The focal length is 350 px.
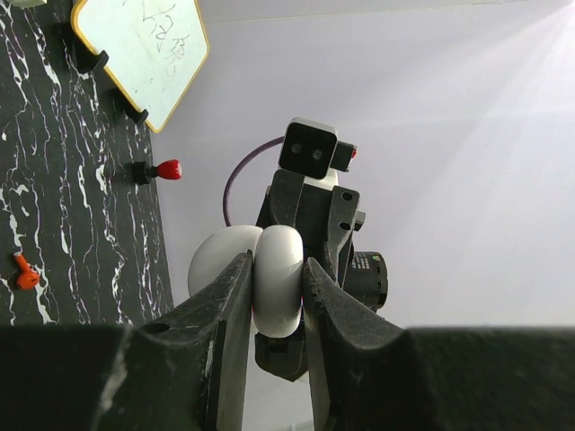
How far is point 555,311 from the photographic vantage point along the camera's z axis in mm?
792

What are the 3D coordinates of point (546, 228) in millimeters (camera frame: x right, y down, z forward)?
(597, 24, 781)

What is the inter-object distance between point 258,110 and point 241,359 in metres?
0.707

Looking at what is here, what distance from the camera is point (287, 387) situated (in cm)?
80.8

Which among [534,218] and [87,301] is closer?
[87,301]

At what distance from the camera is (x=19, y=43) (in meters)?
0.340

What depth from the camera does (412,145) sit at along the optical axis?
2.516 ft

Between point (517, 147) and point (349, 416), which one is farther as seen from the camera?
point (517, 147)

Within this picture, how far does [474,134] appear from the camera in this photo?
768 mm

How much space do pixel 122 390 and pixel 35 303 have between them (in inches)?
14.16

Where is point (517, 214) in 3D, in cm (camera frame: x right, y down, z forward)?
(52.8, -0.8, 77.8)

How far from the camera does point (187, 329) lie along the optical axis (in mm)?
74

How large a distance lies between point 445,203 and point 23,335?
0.837 meters

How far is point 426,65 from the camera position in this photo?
759 millimetres

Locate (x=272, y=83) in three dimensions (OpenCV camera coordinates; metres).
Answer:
(-0.018, -0.288, 0.756)

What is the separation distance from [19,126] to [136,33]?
245 millimetres

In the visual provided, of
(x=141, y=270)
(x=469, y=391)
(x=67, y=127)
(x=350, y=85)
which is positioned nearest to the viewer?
(x=469, y=391)

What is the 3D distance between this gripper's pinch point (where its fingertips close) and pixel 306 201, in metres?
0.124

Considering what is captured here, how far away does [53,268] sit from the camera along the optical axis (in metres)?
0.354

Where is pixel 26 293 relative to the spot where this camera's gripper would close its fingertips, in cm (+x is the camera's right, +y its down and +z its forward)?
(-22.6, 4.9, 16.3)

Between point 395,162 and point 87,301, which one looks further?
point 395,162

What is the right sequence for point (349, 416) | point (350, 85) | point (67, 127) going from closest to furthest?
point (349, 416) < point (67, 127) < point (350, 85)

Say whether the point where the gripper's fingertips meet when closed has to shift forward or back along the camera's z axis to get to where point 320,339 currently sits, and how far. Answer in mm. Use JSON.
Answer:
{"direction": "back", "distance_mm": 71}

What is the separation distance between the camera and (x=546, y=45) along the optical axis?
29.99 inches

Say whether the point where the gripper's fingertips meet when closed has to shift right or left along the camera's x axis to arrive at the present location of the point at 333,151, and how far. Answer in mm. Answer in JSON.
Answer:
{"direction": "right", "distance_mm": 44}

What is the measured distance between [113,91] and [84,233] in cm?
25.9

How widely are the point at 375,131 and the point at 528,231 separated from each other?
0.414m
